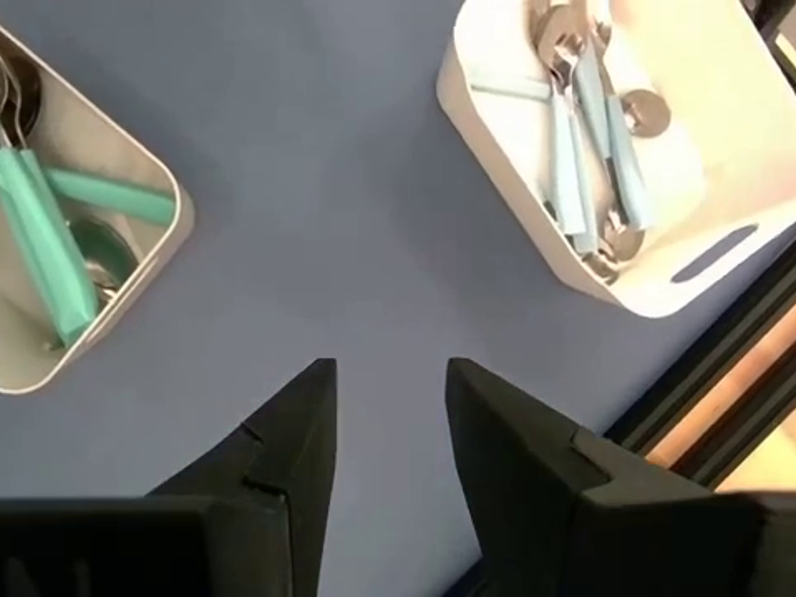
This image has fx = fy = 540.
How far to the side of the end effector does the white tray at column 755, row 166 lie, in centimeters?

I'd say 23.0 centimeters to the right.

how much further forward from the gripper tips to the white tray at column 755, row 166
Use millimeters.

Approx. 232 millimeters.

